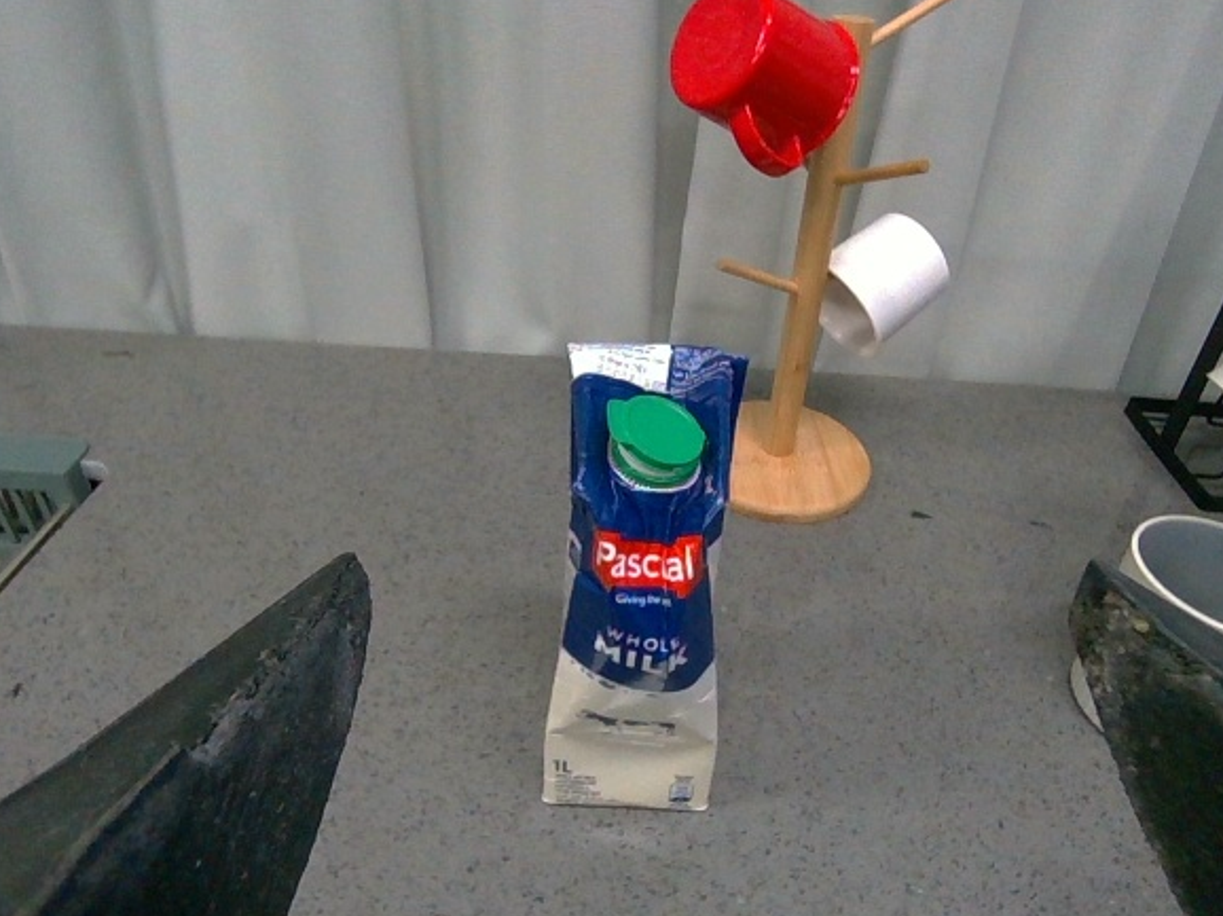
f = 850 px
To grasp the cup at (x=760, y=66), the gripper must open about 0.09 m.
